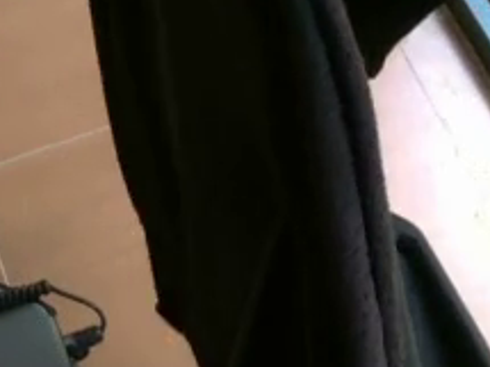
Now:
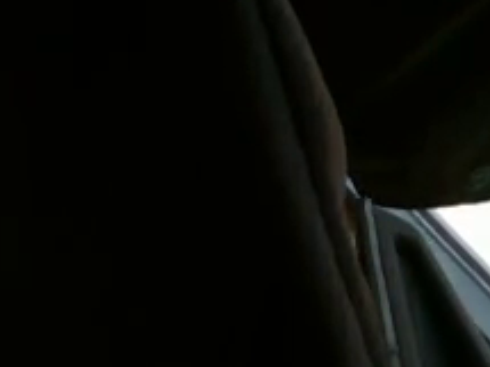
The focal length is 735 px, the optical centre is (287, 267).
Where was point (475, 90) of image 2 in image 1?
out of view
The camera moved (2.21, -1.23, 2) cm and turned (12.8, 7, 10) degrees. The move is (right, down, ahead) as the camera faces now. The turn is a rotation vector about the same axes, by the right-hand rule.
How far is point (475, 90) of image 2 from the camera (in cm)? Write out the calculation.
In image 1: out of view, so can't triangulate
Depth ≈ 52.3 cm
